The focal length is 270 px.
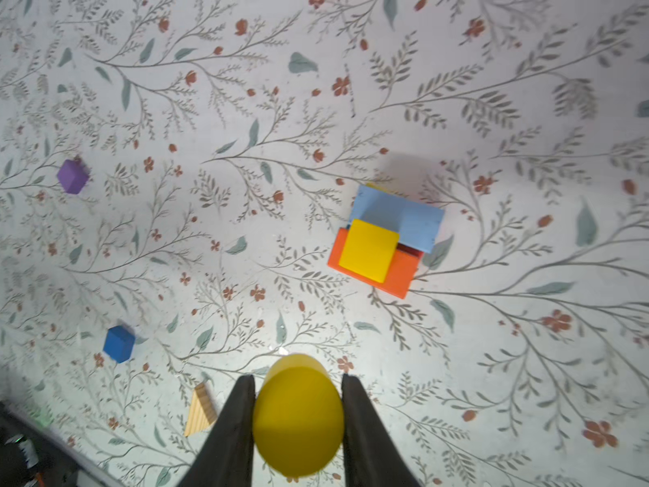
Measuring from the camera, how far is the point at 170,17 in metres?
0.290

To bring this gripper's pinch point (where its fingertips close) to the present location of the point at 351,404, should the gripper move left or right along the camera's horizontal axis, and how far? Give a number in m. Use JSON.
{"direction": "right", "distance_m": 0.018}

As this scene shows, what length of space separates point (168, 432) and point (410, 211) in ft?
1.160

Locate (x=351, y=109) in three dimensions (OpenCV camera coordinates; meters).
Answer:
(0.023, -0.113, 0.246)

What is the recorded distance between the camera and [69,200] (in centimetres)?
34.1

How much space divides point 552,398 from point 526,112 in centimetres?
19.8

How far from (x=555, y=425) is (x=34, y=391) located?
2.055 ft

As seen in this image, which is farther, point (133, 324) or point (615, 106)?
point (133, 324)

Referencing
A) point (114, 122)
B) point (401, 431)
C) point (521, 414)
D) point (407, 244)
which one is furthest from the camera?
point (114, 122)

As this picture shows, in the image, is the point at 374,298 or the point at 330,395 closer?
the point at 330,395

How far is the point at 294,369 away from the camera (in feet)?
0.298

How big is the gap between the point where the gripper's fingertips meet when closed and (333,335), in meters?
0.167

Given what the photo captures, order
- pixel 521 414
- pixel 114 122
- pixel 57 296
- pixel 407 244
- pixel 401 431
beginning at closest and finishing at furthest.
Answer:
pixel 407 244
pixel 521 414
pixel 401 431
pixel 114 122
pixel 57 296

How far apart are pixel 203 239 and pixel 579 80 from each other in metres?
0.339

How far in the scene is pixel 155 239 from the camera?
0.305m

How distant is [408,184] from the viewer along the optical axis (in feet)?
0.777

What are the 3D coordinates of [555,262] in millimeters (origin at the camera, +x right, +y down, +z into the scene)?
(166, 13, 215)

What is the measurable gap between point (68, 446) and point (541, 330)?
1.886ft

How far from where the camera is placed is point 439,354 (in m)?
0.236

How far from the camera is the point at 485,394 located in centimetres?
23.0

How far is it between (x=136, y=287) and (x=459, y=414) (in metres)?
0.357

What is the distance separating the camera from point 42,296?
1.182ft

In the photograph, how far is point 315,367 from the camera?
0.312ft

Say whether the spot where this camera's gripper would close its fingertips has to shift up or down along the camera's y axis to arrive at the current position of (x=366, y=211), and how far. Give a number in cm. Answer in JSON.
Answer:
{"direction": "up", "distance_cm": 7.0}

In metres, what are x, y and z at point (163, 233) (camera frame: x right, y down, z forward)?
(-0.190, -0.011, 0.302)

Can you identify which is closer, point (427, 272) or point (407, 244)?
point (407, 244)

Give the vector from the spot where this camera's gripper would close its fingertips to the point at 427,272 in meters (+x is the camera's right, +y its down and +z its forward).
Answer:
(0.094, -0.026, 0.141)
